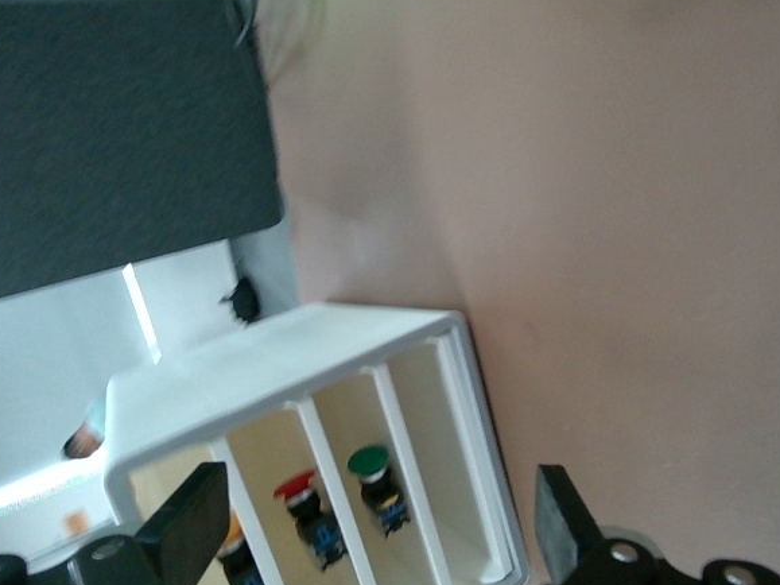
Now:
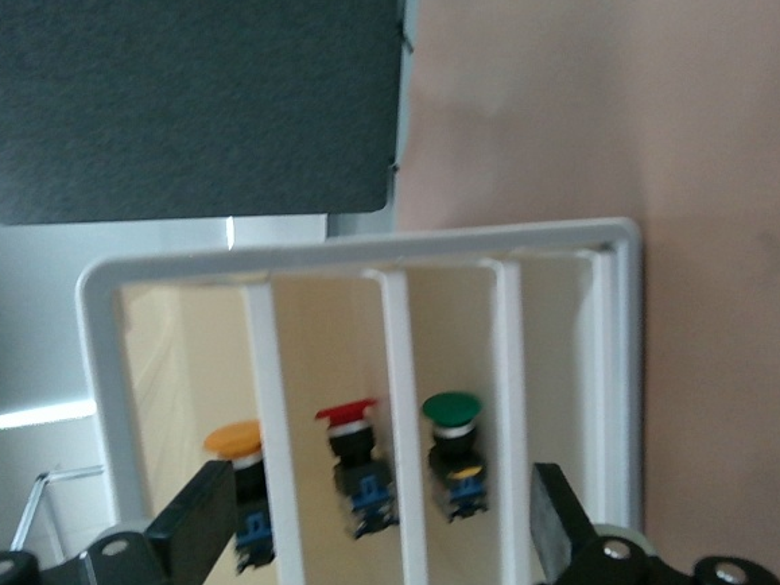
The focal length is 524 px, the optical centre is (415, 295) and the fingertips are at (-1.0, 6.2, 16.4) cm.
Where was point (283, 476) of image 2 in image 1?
[262, 545]
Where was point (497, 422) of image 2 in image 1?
[399, 464]
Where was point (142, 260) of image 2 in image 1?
[139, 454]
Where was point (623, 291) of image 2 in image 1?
[461, 357]
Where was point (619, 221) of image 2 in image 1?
[447, 314]
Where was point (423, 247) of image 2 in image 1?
[319, 378]
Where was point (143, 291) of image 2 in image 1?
[143, 471]
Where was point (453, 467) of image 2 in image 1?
[379, 499]
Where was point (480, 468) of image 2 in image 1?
[397, 495]
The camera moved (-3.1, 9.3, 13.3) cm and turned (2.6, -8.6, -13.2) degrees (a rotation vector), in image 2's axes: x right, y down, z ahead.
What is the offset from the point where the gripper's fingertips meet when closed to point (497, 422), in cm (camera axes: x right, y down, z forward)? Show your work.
In image 1: (399, 464)
Lens distortion: small
Corrected for the turn = (399, 464) rotated by (-2.6, 8.6, 13.2) degrees = (436, 491)
Disparity in y = 491 − 422 = 69 px
Pixels from centre = 491 − 295 = 196 px
Depth = (focal length × move down − pixels from centre × move ahead) / disparity = (524 × 9.3 − 196 × 13.3) / 69 = (4873.2 − 2606.8) / 69 = 2266.4 / 69 = 32.8 cm
Right of the camera = (x − centre x) × depth / focal length = (497 − 415) × 32.8 / 524 = 5.1 cm
Down from the camera = (y − centre y) × depth / focal length = (422 − 295) × 32.8 / 524 = 7.9 cm
From the fingertips = (right, down, depth) − fingertips = (5.1, 7.9, 32.8) − (-1.0, 6.2, 16.4) = (6.1, 1.7, 16.4) cm
Would closing now pinch that exact spot? no
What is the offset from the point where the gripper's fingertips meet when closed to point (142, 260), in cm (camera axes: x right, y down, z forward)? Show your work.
In image 1: (139, 454)
Lens distortion: small
Corrected for the turn = (139, 454) rotated by (-2.6, 8.6, 13.2) degrees = (200, 413)
Disparity in y = 413 − 260 = 153 px
Pixels from centre = 413 − 295 = 118 px
Depth = (focal length × move down − pixels from centre × move ahead) / disparity = (524 × 9.3 − 118 × 13.3) / 153 = (4873.2 − 1569.4) / 153 = 3303.8 / 153 = 21.6 cm
Right of the camera ≈ -11.4 cm
Down from the camera ≈ -1.4 cm
From the fingertips = (right, down, depth) − fingertips = (-11.4, -1.4, 21.6) − (-1.0, 6.2, 16.4) = (-10.4, -7.6, 5.2) cm
Would closing now pinch that exact spot? no
